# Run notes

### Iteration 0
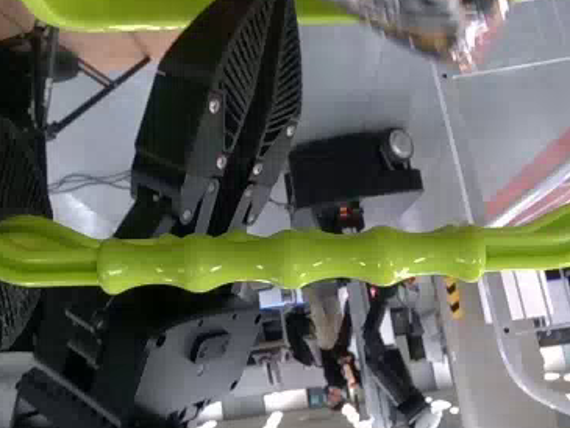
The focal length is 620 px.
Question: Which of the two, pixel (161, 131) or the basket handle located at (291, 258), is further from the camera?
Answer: Pixel (161, 131).


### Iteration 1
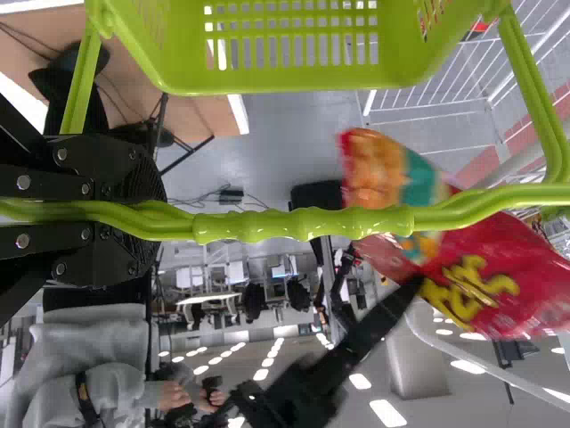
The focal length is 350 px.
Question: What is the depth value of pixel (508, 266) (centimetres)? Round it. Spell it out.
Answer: Twenty-three centimetres.

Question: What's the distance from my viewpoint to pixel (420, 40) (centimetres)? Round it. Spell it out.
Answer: Twenty-eight centimetres.

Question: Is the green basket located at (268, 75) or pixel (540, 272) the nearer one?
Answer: Pixel (540, 272).

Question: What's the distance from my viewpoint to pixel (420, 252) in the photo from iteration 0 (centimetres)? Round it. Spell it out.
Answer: Fifteen centimetres.

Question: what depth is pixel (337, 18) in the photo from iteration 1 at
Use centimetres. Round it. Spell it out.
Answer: Thirty-three centimetres.

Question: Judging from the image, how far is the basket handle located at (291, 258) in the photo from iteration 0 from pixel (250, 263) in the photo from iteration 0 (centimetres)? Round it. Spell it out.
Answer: One centimetre.

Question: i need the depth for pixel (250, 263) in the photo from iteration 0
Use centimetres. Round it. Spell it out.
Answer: Fifteen centimetres.

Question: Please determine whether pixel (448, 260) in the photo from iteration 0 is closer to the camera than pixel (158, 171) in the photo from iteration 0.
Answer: Yes.

